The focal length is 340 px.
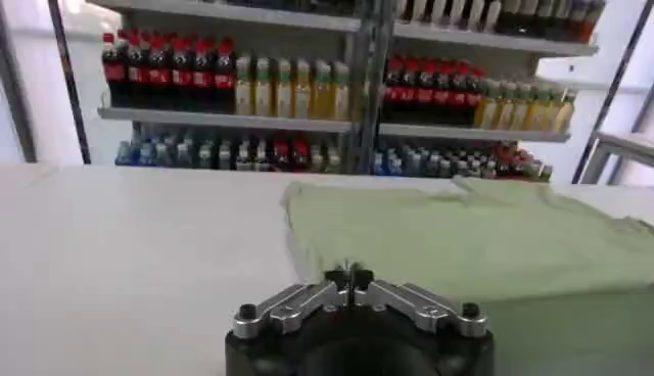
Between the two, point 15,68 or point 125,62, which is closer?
point 125,62

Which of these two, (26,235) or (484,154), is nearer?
(26,235)

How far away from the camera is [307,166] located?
4.440 feet

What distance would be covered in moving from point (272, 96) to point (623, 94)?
2273 millimetres

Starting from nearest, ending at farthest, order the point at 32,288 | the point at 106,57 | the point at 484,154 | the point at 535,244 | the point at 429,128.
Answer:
the point at 32,288 < the point at 535,244 < the point at 106,57 < the point at 429,128 < the point at 484,154

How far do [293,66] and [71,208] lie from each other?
3.230ft

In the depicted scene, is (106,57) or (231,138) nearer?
(106,57)

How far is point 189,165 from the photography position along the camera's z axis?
4.178ft

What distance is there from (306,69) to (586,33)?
115.1cm

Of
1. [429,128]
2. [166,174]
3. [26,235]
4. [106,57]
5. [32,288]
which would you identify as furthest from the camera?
[429,128]

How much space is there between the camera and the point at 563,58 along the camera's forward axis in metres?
1.511

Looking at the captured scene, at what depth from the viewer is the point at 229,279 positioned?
34.2 centimetres

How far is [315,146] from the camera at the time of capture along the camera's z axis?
145.5cm

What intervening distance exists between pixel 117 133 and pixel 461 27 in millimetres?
1574

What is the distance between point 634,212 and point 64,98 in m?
2.235

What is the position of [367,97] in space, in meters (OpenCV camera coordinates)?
(0.139, -0.334, 1.188)

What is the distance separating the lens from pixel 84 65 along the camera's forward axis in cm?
146.8

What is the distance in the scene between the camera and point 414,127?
133.2cm

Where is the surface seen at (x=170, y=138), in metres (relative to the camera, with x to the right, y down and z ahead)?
(-0.619, -0.212, 1.318)

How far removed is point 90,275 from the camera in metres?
0.327

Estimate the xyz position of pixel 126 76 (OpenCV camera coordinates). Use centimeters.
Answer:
(-69.1, -39.8, 114.6)

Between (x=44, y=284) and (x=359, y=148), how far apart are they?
1072 millimetres

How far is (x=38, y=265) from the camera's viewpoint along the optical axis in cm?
33.3
